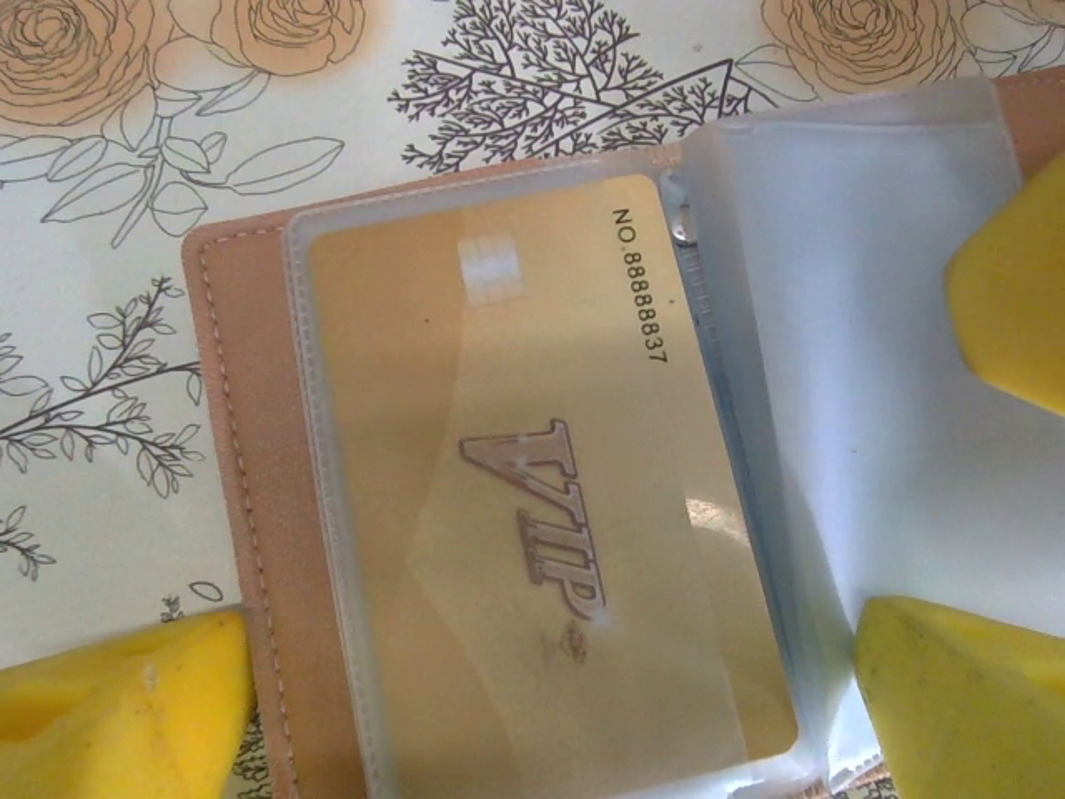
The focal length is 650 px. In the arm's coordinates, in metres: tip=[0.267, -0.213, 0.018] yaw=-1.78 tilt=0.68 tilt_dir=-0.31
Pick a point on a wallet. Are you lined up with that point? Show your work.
Wallet: at (233, 500)
Going straight down, the gripper lands at: (550, 637)
Offset right in the picture: about -0.047 m
Offset up in the picture: about 0.020 m
Picture right, in the arm's axes = (cos(yaw), sin(yaw)) = (cos(-1.78), sin(-1.78)) = (-0.208, -0.978)
Picture up, in the arm's axes = (-sin(yaw), cos(yaw)) = (0.978, -0.208)
Move = offset right * picture right + offset up * picture up = -0.047 * (-0.208, -0.978) + 0.020 * (0.978, -0.208) = (0.029, 0.042) m
Target = tip + move = (0.267, -0.213) + (0.029, 0.042) = (0.296, -0.171) m
Distance to move = sqrt(0.029^2 + 0.042^2) = 0.051 m
Lined up (within 0.02 m)? 0.051 >= 0.02, so no
